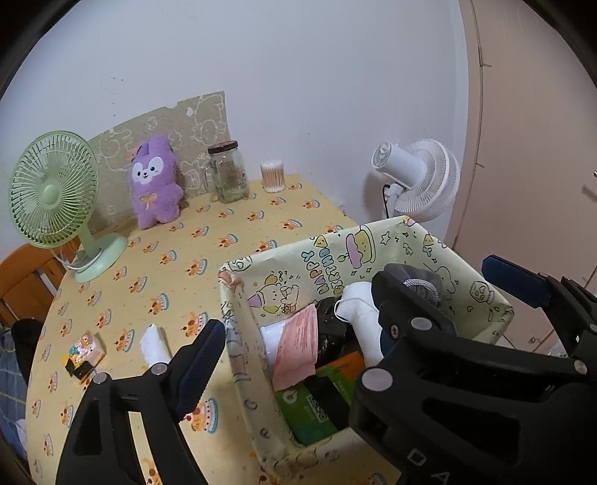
How far off is the spot at pixel (209, 109) from whoever took this picture? A rough figure will do. Answer in a sentence. Looking through the camera, the spot at pixel (209, 109) is about 47 cm away.
I wonder if the spot at pixel (264, 437) is further away from the camera than the spot at pixel (156, 334). No.
depth of the spot at pixel (279, 309)
A rough figure will do. Answer in a sentence. Along the camera's viewing axis, the spot at pixel (279, 309) is 22 cm out.
Checking: how far is the spot at pixel (301, 396) from my camera right now? A rough figure will do. Answer in a sentence. From the lens, the spot at pixel (301, 396) is about 15 cm away.
How far does the camera sit from the spot at pixel (201, 429)? A rough figure will do. Answer in a sentence. The camera is separated from the spot at pixel (201, 429) by 16 cm.
What is the direct line distance between the spot at pixel (156, 334) and the spot at pixel (264, 437)? A rough figure will do. Answer in a sentence. The 3D distance between the spot at pixel (156, 334) and the spot at pixel (264, 437) comes to 21 cm.
Please verify whether the lens is less than 40 cm from the spot at pixel (112, 345). Yes.
Not the pixel distance, the real one: how far is the spot at pixel (209, 109) from the spot at pixel (301, 396)? A rough figure will do. Answer in a sentence. distance from the spot at pixel (209, 109) to the spot at pixel (301, 396) is roughly 64 cm
